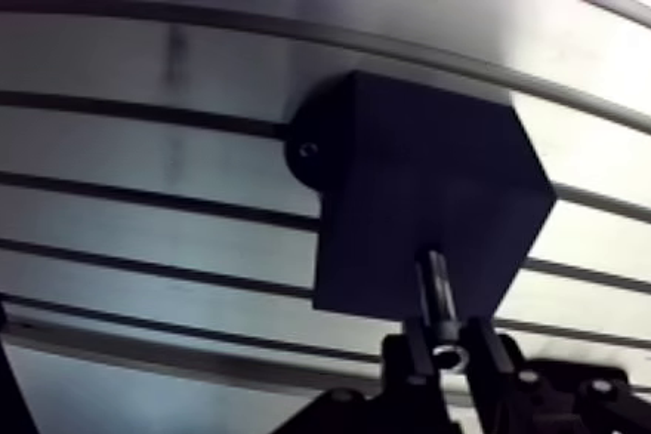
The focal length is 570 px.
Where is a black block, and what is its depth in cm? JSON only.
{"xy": [420, 185], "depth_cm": 18.7}
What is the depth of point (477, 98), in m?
0.233
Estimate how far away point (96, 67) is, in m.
0.222
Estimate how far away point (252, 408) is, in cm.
38.2
